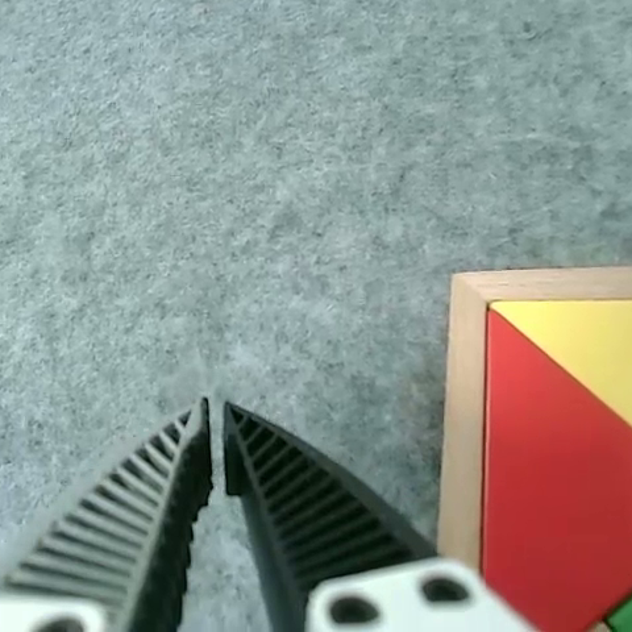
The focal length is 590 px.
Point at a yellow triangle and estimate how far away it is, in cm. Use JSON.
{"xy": [631, 349], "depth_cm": 12.9}
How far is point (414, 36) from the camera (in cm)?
19.8
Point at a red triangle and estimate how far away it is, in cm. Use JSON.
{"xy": [589, 510], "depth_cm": 11.9}
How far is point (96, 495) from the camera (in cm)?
9.4
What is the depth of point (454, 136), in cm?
17.8
